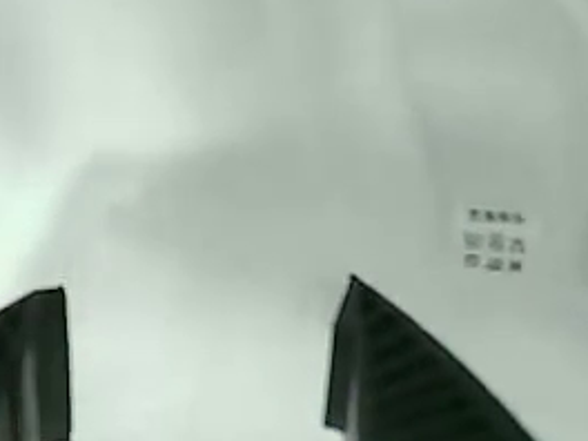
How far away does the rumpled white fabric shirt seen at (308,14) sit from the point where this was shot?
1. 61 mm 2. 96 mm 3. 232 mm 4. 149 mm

4.

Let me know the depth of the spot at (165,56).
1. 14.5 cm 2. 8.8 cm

1.

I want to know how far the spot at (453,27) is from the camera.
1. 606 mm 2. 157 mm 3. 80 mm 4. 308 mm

2.

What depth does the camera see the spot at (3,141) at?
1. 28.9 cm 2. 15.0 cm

2.

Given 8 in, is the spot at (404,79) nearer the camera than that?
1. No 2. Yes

2.

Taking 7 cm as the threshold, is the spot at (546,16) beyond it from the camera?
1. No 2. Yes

2.

